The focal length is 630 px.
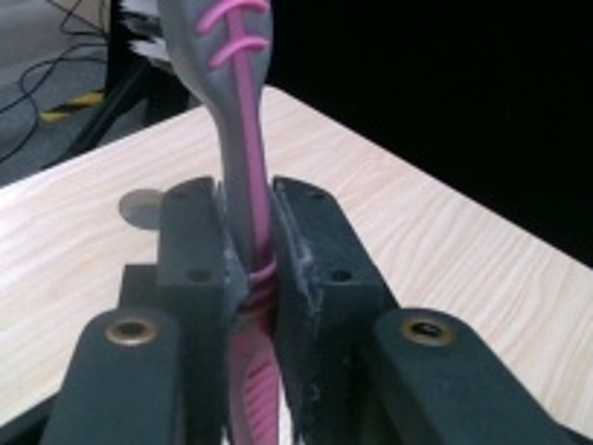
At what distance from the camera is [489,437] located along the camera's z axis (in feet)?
0.203

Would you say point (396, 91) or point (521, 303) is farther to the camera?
point (396, 91)

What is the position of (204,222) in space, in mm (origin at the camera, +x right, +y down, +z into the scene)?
(-14, 0, 92)

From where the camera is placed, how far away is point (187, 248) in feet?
0.277

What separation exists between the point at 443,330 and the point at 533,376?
426 mm

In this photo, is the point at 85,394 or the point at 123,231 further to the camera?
the point at 123,231

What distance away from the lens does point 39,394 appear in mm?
341

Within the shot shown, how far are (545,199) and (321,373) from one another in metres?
0.776

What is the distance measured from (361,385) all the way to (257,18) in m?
0.049

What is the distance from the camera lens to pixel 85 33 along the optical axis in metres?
2.120

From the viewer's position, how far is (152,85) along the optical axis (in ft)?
4.949

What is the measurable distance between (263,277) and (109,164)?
1.474 ft

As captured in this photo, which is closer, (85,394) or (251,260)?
(85,394)

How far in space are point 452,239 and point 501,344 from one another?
110 mm

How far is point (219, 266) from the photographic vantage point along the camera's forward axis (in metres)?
0.081

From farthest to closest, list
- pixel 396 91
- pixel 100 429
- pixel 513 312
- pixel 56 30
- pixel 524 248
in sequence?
pixel 56 30 → pixel 396 91 → pixel 524 248 → pixel 513 312 → pixel 100 429

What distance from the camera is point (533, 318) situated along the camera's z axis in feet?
1.688

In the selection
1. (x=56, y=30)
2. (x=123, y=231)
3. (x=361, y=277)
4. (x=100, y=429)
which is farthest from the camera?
(x=56, y=30)

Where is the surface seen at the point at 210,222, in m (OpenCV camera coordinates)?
(-0.013, 0.000, 0.092)

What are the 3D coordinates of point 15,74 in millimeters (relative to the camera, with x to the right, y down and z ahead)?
(-861, -457, 1810)

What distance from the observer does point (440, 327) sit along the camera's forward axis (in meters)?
0.077

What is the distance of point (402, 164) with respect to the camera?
0.636m

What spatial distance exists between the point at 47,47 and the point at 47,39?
0.061m
